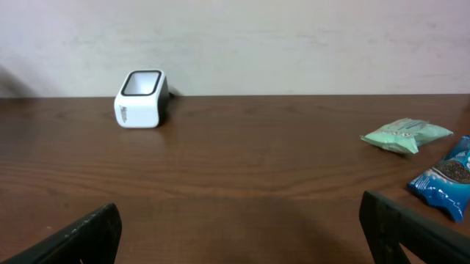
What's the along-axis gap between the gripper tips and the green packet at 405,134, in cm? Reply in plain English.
For the fingertips to be even with the green packet at 405,134, the arm must advance 26.3 centimeters.
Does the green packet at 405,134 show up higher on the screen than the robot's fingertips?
Yes.
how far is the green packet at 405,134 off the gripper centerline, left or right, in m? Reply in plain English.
The sideways correction needed to align the end effector with the green packet at 405,134 is 0.267 meters right.
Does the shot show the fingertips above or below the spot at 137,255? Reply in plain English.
In the shot, the fingertips are above the spot at 137,255.
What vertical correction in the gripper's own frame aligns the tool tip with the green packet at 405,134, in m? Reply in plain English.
For the arm to point straight at the green packet at 405,134, its up/down shift in the gripper frame is 0.087 meters down.
